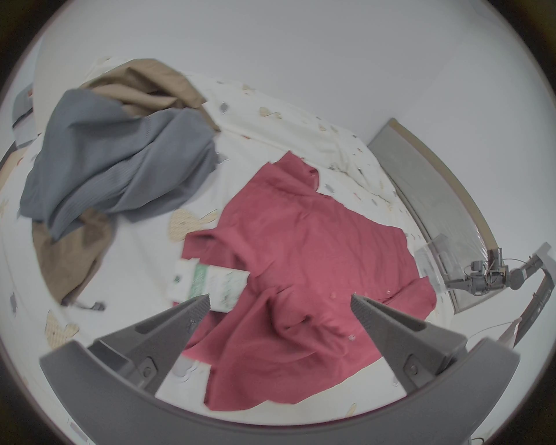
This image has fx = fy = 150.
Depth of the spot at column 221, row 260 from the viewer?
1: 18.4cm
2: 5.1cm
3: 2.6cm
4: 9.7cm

1

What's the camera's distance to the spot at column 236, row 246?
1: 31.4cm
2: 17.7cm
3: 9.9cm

2

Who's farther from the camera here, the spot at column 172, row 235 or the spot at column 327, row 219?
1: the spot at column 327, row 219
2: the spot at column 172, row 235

1

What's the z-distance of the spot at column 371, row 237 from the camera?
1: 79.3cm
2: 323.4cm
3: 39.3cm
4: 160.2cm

3

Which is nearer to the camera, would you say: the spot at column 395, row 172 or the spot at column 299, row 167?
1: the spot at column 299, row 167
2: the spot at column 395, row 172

1

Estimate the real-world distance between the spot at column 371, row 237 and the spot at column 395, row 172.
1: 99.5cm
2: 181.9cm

1

